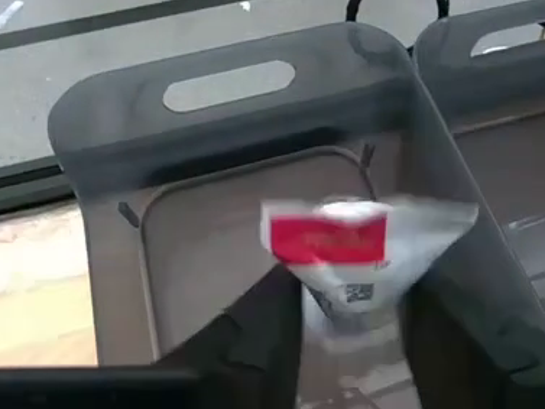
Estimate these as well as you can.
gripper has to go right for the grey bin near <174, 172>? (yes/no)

No.

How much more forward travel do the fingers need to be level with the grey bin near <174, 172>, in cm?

13.2 centimetres.

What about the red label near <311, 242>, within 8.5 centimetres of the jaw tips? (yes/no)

Yes.

